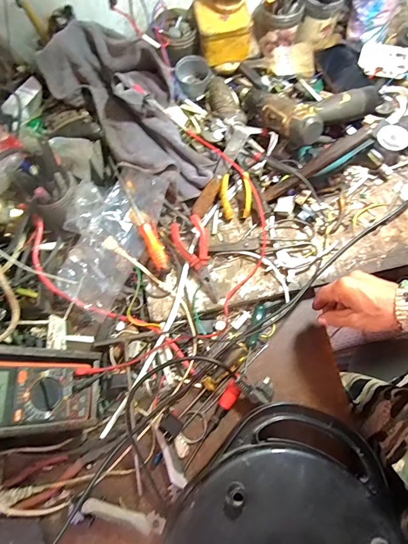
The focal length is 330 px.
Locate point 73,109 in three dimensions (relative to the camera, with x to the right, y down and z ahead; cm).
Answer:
(-23.2, -28.8, 58.7)

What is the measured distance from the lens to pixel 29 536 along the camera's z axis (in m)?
0.462

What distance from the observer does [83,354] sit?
49.3 centimetres

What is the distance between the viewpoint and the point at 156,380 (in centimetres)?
53.7

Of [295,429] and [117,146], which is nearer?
[295,429]

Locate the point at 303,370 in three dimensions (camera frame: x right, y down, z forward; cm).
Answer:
(16.5, 16.5, 54.9)

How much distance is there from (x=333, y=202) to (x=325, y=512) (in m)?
0.475

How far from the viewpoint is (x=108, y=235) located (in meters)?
0.580

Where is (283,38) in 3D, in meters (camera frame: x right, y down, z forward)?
(0.160, -0.472, 0.668)

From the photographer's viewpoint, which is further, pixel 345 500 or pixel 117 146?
pixel 117 146

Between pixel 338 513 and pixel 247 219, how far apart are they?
445 millimetres

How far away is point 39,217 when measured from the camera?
55.2cm

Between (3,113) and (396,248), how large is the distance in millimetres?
726

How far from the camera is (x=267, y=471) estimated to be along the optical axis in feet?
1.376

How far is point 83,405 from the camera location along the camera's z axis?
484mm

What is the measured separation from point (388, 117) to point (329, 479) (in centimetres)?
68.0

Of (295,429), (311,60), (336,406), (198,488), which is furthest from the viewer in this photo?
(311,60)

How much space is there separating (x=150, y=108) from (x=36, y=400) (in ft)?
1.582

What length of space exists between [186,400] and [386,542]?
0.999 feet

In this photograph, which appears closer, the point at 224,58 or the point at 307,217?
the point at 307,217

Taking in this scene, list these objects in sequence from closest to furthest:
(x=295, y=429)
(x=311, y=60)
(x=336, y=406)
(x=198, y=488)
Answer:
(x=198, y=488) < (x=295, y=429) < (x=336, y=406) < (x=311, y=60)

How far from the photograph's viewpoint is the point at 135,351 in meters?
0.530

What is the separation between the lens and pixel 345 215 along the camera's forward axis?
59.5cm
